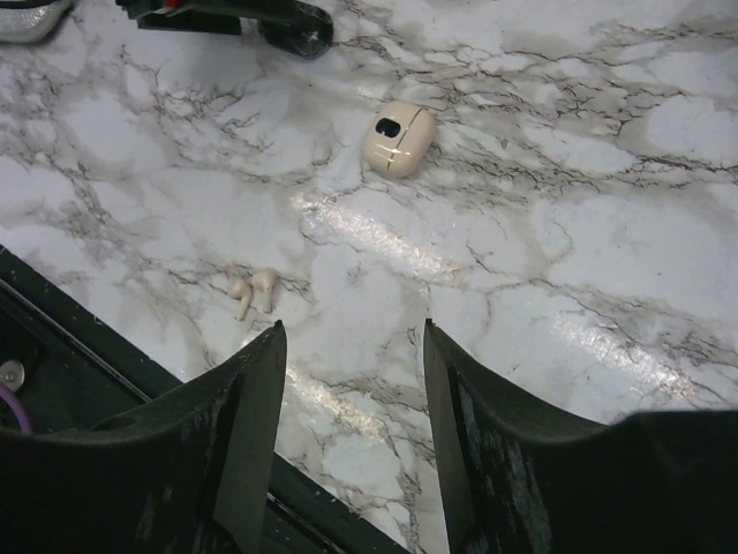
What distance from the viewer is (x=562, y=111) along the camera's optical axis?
0.32 metres

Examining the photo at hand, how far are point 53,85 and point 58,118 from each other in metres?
0.04

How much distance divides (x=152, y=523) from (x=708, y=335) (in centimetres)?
31.6

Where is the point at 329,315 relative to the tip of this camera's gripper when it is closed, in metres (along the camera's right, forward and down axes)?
(-0.025, 0.184, 0.007)

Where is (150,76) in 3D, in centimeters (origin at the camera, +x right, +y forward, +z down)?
(-20.3, 41.1, -18.6)

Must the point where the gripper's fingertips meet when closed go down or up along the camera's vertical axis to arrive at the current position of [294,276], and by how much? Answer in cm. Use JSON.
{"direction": "up", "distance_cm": 2.2}

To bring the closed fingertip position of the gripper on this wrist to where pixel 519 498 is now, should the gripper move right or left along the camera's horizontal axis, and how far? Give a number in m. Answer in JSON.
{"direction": "right", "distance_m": 0.025}

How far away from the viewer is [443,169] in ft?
1.08

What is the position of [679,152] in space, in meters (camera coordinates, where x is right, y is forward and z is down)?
(0.202, 0.294, -0.083)

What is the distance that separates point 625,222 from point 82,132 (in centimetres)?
46.6

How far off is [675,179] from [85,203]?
0.47 m

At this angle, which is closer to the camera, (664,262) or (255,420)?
(255,420)

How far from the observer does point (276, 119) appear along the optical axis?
371mm

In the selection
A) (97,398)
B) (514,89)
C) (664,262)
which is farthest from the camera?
(97,398)

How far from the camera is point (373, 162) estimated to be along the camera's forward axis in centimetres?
32.6

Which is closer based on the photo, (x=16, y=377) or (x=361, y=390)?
(x=361, y=390)

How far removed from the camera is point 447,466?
108 mm

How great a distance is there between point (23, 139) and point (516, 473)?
1.793ft

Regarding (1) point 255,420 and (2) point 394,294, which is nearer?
(1) point 255,420

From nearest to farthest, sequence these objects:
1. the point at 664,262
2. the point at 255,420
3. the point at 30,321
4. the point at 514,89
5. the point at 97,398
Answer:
the point at 255,420 → the point at 664,262 → the point at 514,89 → the point at 97,398 → the point at 30,321

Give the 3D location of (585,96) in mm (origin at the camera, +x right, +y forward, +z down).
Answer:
(149, 314, -128)

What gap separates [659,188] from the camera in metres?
0.29

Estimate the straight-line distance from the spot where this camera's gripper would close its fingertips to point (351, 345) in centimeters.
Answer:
17.9

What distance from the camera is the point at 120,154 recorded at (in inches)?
15.93

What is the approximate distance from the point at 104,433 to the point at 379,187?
0.29 meters

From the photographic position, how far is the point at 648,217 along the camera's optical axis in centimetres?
29.2

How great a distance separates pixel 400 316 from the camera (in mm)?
320
